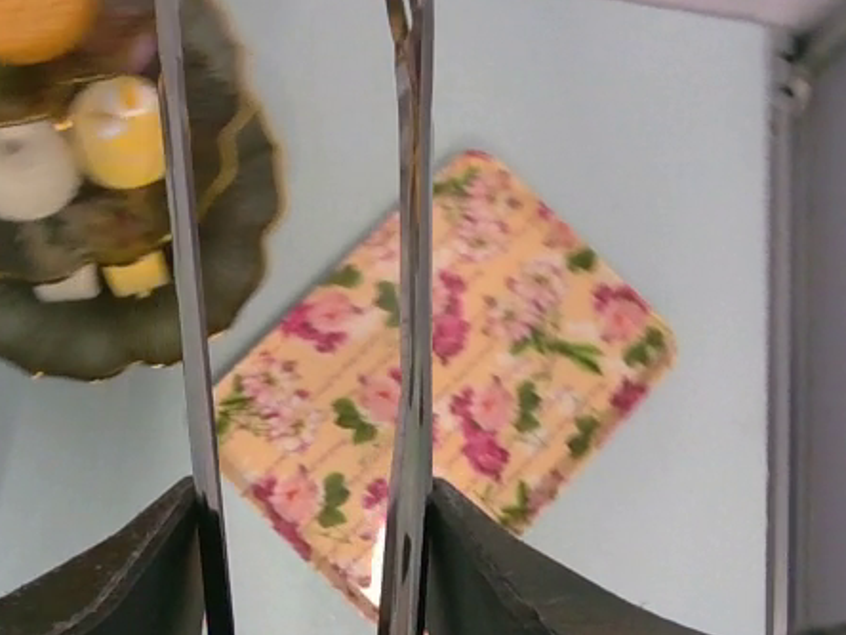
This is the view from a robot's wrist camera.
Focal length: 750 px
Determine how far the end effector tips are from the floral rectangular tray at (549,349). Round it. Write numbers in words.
Forty-one centimetres
